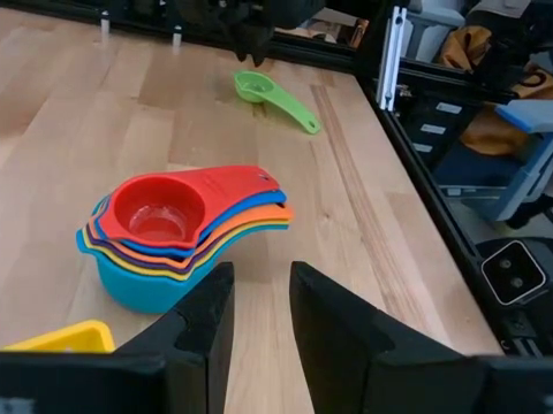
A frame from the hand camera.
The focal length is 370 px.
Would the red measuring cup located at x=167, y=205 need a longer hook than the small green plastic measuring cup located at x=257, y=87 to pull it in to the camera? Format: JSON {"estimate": "no"}
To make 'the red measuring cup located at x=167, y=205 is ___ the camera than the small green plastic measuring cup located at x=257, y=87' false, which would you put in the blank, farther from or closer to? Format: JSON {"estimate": "farther from"}
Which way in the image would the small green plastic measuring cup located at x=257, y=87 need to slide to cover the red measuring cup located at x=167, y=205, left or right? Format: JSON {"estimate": "left"}
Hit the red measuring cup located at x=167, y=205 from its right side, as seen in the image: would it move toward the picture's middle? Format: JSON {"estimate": "no"}
